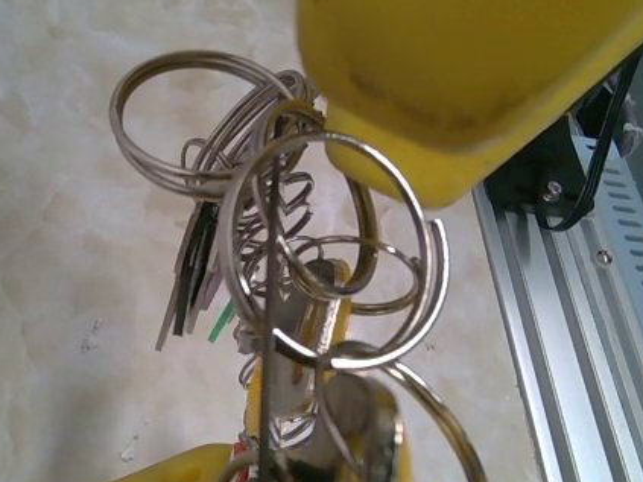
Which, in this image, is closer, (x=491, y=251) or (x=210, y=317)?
(x=210, y=317)

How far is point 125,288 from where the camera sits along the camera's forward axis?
0.27 m

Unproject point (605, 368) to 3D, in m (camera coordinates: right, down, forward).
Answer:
(0.155, 0.070, 0.343)

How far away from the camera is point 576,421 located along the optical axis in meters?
0.32

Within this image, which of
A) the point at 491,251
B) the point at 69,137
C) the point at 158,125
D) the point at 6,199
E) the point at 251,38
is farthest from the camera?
the point at 251,38

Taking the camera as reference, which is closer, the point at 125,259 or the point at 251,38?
the point at 125,259

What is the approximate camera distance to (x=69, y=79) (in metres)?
0.32

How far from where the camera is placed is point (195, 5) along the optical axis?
386mm

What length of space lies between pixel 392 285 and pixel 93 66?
20.9 cm

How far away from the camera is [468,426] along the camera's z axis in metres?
0.29

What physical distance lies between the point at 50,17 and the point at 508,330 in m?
0.32

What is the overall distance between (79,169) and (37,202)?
2.9cm

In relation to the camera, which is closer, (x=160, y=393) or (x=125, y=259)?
(x=160, y=393)

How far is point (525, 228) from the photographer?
14.89 inches

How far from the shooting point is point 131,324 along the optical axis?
0.869ft

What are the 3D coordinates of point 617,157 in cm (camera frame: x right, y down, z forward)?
(20.7, -5.8, 44.4)

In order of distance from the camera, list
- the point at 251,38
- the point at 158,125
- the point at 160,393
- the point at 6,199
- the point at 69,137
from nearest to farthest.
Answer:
the point at 160,393 → the point at 6,199 → the point at 69,137 → the point at 158,125 → the point at 251,38

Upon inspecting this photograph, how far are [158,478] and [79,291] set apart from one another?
0.21 m

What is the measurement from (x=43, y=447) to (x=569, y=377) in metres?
0.27

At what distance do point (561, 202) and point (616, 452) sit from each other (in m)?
0.15

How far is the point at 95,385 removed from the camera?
246 mm

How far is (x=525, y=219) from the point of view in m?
0.38

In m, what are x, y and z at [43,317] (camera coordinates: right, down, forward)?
(-0.123, 0.034, 0.253)
